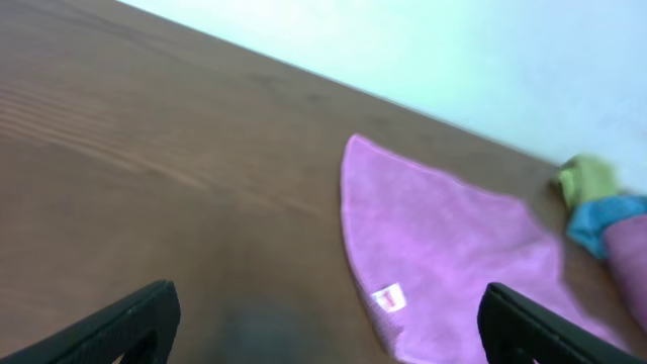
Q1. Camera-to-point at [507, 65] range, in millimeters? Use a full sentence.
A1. The point at [507, 65] is at a depth of 602 mm.

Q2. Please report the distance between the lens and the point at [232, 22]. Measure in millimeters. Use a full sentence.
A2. Along the camera's viewing axis, the point at [232, 22] is 552 mm out.

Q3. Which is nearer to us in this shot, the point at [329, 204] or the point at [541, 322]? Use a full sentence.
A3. Looking at the point at [329, 204] and the point at [541, 322], what sits nearer the lens is the point at [541, 322].

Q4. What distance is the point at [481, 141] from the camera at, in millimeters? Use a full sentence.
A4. Measured from the camera, the point at [481, 141] is 663 mm away.

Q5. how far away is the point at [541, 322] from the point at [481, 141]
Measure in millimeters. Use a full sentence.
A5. The straight-line distance between the point at [481, 141] and the point at [541, 322] is 662 mm.

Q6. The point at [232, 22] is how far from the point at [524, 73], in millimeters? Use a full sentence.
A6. The actual distance between the point at [524, 73] and the point at [232, 22] is close to 539 mm.

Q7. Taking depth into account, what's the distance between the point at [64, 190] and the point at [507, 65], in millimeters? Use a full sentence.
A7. The estimated distance from the point at [507, 65] to the point at [64, 190] is 681 mm.

